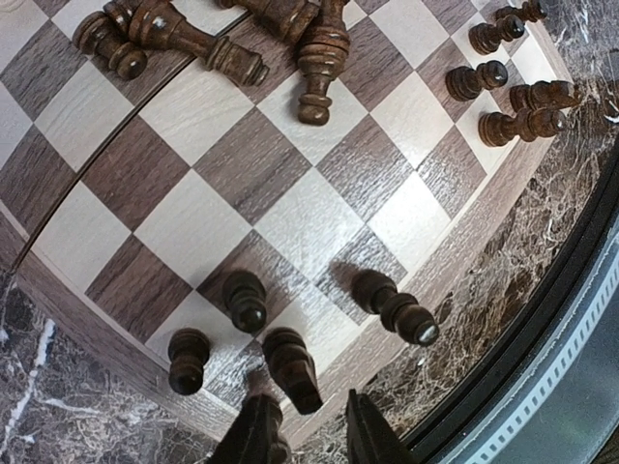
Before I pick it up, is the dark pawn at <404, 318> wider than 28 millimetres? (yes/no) No.
